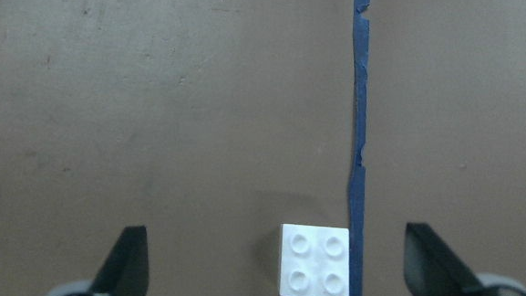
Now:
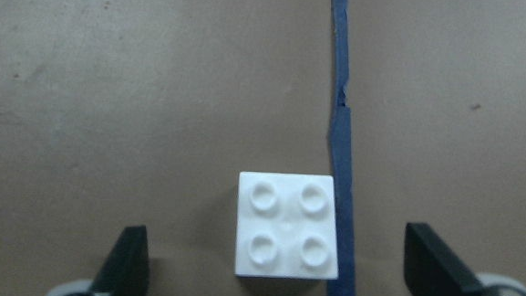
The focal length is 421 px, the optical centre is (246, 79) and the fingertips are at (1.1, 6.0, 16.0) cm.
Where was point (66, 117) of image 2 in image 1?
[157, 172]
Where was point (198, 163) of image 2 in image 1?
[251, 208]
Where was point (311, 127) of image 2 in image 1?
[335, 183]
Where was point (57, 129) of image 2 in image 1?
[151, 181]
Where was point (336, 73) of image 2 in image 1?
[356, 139]
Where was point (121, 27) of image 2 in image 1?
[192, 99]
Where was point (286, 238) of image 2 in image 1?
[315, 273]
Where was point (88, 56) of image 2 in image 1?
[169, 122]
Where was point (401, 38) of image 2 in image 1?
[409, 109]
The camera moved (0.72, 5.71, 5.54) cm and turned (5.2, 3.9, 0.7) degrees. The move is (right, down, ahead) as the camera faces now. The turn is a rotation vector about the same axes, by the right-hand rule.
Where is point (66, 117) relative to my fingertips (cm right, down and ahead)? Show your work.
In image 1: (157, 172)
Lens distortion: small
With the camera's turn undone = (157, 172) rotated by (-5.2, -3.9, -0.7) degrees = (125, 216)
Disparity in y = 216 - 117 = 99 px
Pixels from centre = 216 - 79 = 137 px
Depth = (focal length * move down - pixels from centre * move ahead) / disparity = (421 * 5.71 - 137 * 5.54) / 99 = (2403.91 - 758.98) / 99 = 1644.93 / 99 = 16.6 cm
Right of the camera = (x - centre x) * depth / focal length = (66 - 246) * 16.6 / 421 = -7.1 cm
Down from the camera = (y - centre y) * depth / focal length = (117 - 79) * 16.6 / 421 = 1.5 cm
From the fingertips = (right, down, depth) - fingertips = (-7.1, 1.5, 16.6) - (1.1, 6.0, 16.0) = (-8.2, -4.5, 0.6) cm
Would closing now pinch that exact spot? no
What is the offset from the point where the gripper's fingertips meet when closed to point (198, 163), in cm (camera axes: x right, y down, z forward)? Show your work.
In image 1: (251, 208)
Lens distortion: small
With the camera's turn undone = (251, 208) rotated by (-5.2, -3.9, -0.7) degrees = (224, 251)
Disparity in y = 251 - 163 = 88 px
Pixels from centre = 251 - 79 = 172 px
Depth = (focal length * move down - pixels from centre * move ahead) / disparity = (421 * 5.71 - 172 * 5.54) / 88 = (2403.91 - 952.88) / 88 = 1451.03 / 88 = 16.5 cm
Right of the camera = (x - centre x) * depth / focal length = (198 - 246) * 16.5 / 421 = -1.9 cm
Down from the camera = (y - centre y) * depth / focal length = (163 - 79) * 16.5 / 421 = 3.3 cm
From the fingertips = (right, down, depth) - fingertips = (-1.9, 3.3, 16.5) - (1.1, 6.0, 16.0) = (-3.0, -2.7, 0.5) cm
Would closing now pinch that exact spot? no
